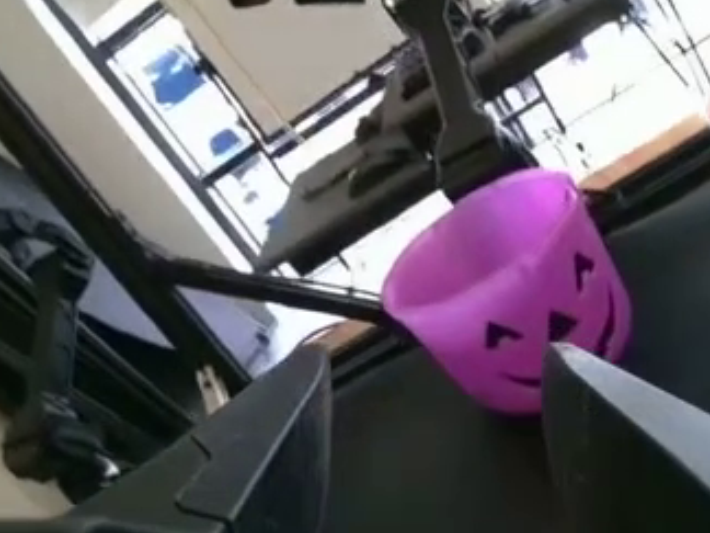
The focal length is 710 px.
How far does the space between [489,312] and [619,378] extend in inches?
15.21

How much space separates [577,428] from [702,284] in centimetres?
51.2

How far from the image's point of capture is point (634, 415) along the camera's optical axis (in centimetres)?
7.7

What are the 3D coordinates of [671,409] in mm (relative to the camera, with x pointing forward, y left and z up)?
(81, -36, -16)

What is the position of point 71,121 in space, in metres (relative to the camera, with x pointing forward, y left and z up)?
(3.547, 1.399, 0.718)

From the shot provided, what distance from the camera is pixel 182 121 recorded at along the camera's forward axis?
373.6 cm

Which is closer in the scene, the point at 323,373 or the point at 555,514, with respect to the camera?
the point at 323,373

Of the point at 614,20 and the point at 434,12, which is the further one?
the point at 614,20

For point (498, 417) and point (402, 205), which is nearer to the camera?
point (498, 417)

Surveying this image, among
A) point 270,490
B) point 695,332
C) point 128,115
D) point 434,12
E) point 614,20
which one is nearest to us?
point 270,490

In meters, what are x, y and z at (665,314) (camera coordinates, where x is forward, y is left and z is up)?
(0.540, -0.240, -0.037)

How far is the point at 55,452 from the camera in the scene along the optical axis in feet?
2.856

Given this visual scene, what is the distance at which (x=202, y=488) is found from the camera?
0.064 metres

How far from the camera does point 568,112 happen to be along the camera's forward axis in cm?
308.6

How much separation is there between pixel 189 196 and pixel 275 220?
2.466 meters

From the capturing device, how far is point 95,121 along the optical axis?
3549 millimetres

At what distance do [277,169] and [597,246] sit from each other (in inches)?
121.72

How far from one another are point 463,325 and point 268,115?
2902mm

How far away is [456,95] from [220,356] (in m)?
0.375

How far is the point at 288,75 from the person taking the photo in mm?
3152

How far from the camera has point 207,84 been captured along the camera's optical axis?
363.8 centimetres

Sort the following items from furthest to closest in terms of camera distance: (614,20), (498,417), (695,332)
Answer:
1. (614,20)
2. (498,417)
3. (695,332)

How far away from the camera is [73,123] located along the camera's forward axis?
355.2cm
